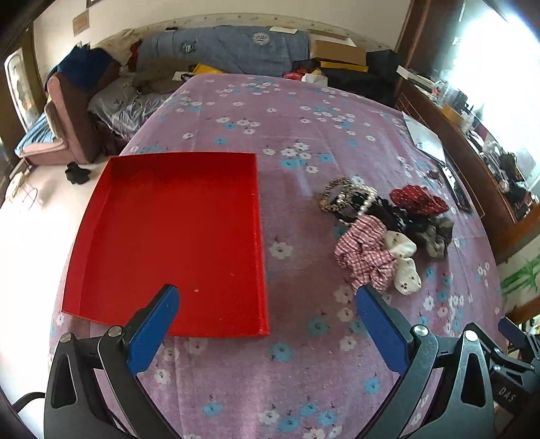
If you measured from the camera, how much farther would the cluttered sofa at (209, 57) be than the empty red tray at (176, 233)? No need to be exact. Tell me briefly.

That's about 35 inches.

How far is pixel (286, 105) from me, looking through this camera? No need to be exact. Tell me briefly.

It's 18 inches away.

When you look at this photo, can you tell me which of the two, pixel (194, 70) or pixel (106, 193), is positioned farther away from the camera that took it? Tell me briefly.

Farther: pixel (194, 70)

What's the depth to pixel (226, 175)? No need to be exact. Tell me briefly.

12 inches, roughly.

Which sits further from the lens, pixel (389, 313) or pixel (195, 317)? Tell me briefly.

Pixel (195, 317), it's more distant.

